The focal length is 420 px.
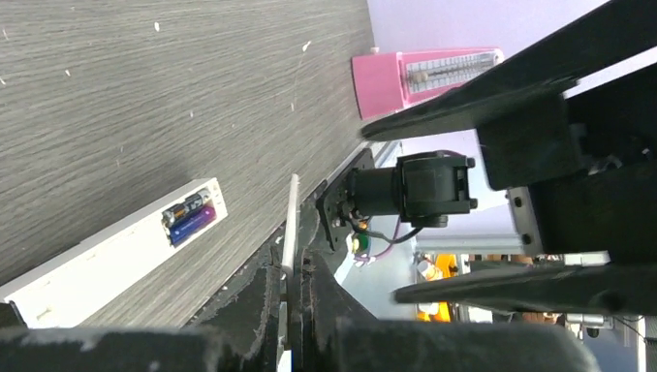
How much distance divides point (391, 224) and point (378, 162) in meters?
0.106

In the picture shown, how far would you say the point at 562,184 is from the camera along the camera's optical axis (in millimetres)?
201

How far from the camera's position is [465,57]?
0.590m

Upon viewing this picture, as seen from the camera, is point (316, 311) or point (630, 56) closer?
point (316, 311)

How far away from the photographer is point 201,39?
0.319 metres

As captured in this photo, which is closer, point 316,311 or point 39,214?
point 316,311

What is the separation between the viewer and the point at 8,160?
0.185m

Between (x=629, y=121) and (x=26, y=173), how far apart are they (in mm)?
274

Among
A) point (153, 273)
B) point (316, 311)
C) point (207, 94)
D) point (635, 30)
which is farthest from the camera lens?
point (207, 94)

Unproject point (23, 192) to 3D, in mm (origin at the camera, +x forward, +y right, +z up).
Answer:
(190, -146, -3)

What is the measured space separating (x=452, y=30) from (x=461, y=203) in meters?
0.376

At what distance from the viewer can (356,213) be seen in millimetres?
550

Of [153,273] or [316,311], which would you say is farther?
[153,273]

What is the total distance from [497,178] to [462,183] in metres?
0.273

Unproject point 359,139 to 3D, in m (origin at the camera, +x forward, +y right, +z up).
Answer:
(0.628, 0.044, 0.068)

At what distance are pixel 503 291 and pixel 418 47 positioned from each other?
0.650m

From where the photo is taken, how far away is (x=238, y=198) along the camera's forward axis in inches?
13.63

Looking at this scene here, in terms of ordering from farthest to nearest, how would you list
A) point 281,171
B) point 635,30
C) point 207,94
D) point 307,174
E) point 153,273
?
point 307,174, point 281,171, point 207,94, point 153,273, point 635,30

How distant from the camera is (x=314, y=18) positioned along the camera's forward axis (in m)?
0.513

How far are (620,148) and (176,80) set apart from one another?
26.1cm

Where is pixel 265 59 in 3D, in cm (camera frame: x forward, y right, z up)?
(40.4, -6.1, 12.2)

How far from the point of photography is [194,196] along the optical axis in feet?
0.874

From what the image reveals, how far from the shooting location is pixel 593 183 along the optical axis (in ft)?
0.613
